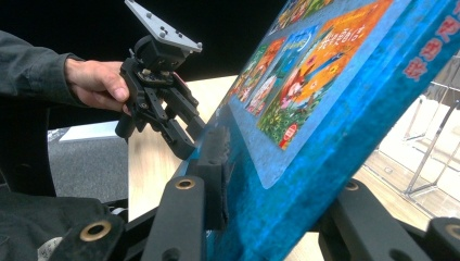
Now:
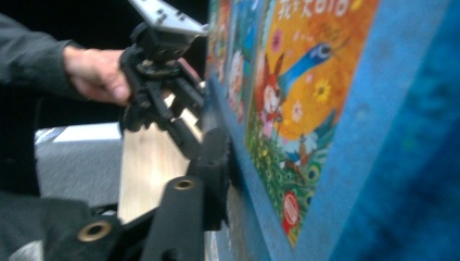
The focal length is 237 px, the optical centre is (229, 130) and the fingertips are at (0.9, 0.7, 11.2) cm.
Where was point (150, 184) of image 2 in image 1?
[154, 181]
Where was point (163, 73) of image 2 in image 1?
[159, 81]
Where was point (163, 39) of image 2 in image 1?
[162, 52]
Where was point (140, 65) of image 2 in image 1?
[140, 73]
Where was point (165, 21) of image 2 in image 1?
[166, 36]
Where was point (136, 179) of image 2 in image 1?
[142, 178]
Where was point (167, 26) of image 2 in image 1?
[168, 40]
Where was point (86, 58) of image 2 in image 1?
[86, 67]
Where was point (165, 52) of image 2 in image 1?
[163, 63]
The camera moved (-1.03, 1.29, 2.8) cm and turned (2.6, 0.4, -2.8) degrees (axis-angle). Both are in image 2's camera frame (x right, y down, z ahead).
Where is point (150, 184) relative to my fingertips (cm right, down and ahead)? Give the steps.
In image 1: (154, 181)
Lens distortion: small
With the camera's turn undone = (154, 181) rotated by (-2.6, -0.4, 2.8) degrees = (149, 189)
Parallax in y = 189 - 184 = 5 px, too small to triangulate
Depth by eye: about 26.0 cm
Right of the camera: about -8.8 cm
Down from the camera: about 6.0 cm
Offset = (right, down, depth) - fingertips = (-8.8, 6.0, 26.0) - (0.9, 0.7, 11.2) = (-9.7, 5.3, 14.8) cm
Would the fingertips close on that exact spot? no
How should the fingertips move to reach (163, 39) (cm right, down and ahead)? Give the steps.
In image 1: (162, 52)
Lens distortion: small
With the camera's turn undone = (162, 52) rotated by (-2.6, -0.4, 2.8) degrees = (165, 60)
Parallax in y = 60 - 39 = 21 px
Pixels from centre = 60 - 130 = -70 px
Depth = (focal length * move down - pixels from centre * move ahead) / parallax = (237 * 1.29 - (-70) * 2.8) / 21 = (305.73 - (-196)) / 21 = 501.73 / 21 = 23.9 cm
Right of the camera = (x - centre x) * depth / focal length = (163 - 229) * 23.9 / 237 = -6.7 cm
Down from the camera = (y - centre y) * depth / focal length = (39 - 130) * 23.9 / 237 = -9.2 cm
Offset = (right, down, depth) - fingertips = (-6.7, -9.2, 23.9) - (0.9, 0.7, 11.2) = (-7.6, -9.9, 12.7) cm
Would the fingertips close on that exact spot? no
